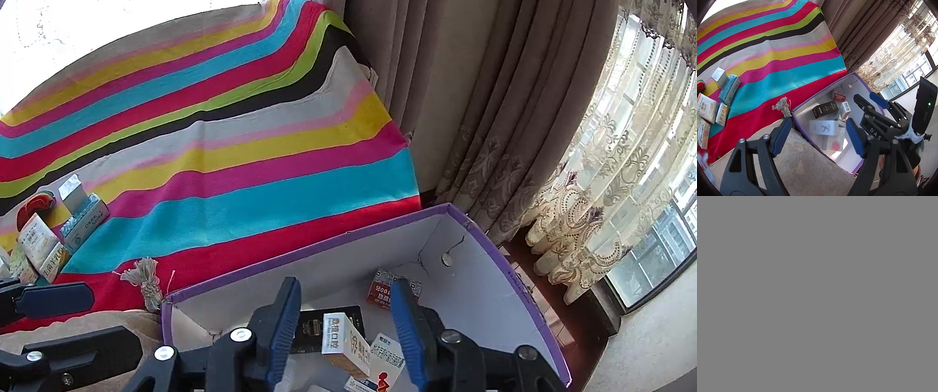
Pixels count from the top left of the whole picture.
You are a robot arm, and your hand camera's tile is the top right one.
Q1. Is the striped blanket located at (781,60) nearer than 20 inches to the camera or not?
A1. Yes.

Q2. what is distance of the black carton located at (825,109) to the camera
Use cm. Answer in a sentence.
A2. From the lens, the black carton located at (825,109) is about 31.3 centimeters away.

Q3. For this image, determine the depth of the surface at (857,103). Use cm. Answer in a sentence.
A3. In this image, the depth of the surface at (857,103) is roughly 17.3 centimeters.

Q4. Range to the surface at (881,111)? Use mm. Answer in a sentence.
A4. Measured from the camera, the surface at (881,111) is 337 millimeters away.

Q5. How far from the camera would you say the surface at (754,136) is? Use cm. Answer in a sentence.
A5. In camera coordinates, the surface at (754,136) has a depth of 13.3 centimeters.

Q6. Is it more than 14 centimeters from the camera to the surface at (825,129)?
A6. Yes.

